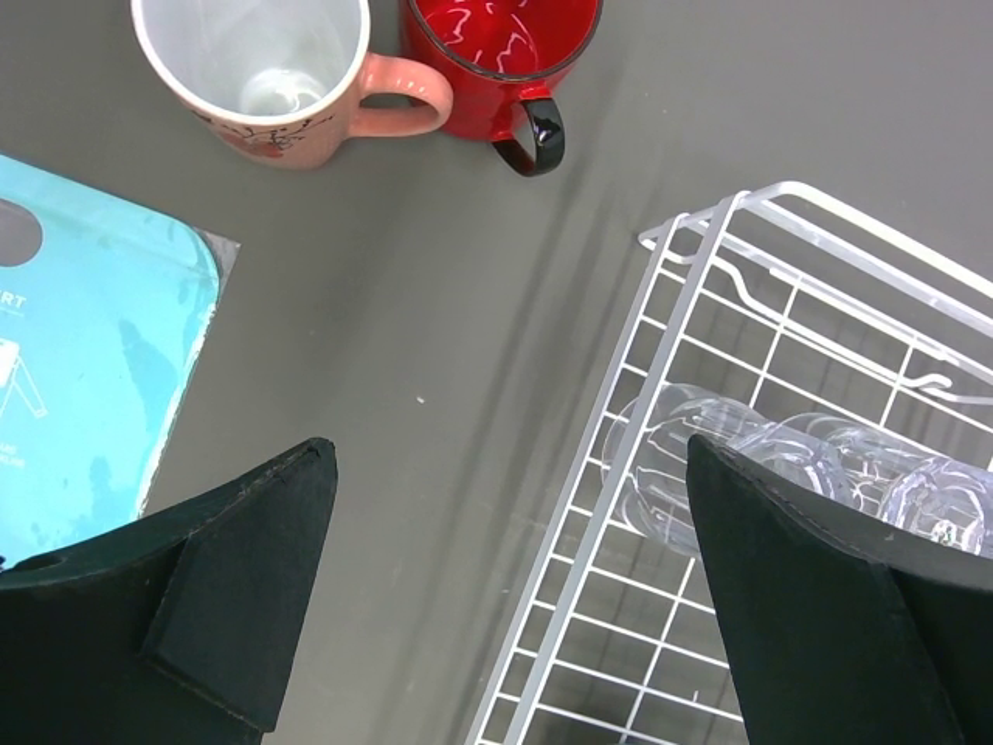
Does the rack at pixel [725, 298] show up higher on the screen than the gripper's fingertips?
Yes
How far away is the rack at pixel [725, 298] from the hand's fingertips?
About 26.8cm
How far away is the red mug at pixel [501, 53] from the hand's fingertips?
About 26.4cm
